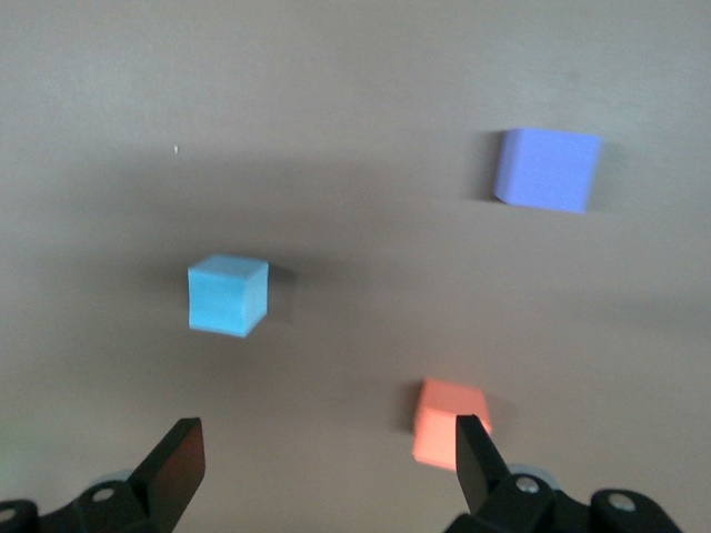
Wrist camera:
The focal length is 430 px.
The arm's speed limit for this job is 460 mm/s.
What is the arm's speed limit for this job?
The arm's speed limit is 460 mm/s.
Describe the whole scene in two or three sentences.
Three plain blocks, one light blue, one violet-blue and one orange, sit spread out on a smooth grey surface. Two black gripper fingers reach in from the bottom corners, and the right one partly covers the orange block. Soft shadows fall across the surface.
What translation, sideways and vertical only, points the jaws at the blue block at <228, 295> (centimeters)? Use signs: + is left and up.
+10.9, +0.6
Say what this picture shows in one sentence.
It shows a few coloured blocks on a grey surface, seen from above a black two-fingered gripper.
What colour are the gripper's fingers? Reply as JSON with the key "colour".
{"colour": "black"}
